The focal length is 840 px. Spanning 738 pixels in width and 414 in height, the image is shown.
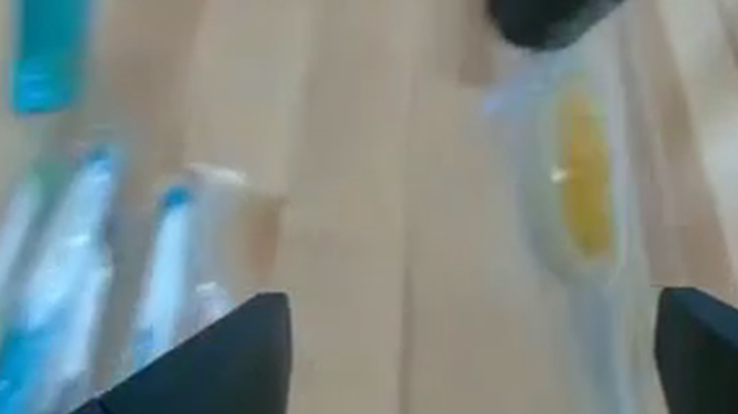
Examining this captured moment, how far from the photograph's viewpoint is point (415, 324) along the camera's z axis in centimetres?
27.2

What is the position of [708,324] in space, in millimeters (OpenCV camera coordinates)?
(38, 13, 92)

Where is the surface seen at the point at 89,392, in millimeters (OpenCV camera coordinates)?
(-71, 47, 219)

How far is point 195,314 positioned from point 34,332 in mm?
43

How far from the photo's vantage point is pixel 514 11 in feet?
0.37

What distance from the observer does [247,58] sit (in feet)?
1.08

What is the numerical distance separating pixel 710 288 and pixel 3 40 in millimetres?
276

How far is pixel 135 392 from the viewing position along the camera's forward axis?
7.6cm

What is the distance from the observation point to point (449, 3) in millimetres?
385

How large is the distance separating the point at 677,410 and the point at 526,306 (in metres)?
0.19

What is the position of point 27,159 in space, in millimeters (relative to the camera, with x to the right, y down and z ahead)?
(-110, -16, 274)

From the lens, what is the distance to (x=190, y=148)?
294mm

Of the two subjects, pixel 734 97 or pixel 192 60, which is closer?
pixel 192 60

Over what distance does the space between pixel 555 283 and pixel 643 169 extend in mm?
82

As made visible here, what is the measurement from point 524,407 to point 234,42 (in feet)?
0.58

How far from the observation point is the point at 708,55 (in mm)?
414

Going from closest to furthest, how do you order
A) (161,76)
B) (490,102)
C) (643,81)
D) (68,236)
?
(68,236)
(161,76)
(490,102)
(643,81)

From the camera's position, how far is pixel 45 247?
24.0 cm

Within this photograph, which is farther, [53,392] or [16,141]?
[16,141]

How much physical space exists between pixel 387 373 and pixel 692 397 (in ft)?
0.56

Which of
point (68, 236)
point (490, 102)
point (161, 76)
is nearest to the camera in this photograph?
point (68, 236)

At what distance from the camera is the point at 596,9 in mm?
110

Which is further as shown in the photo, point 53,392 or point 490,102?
point 490,102
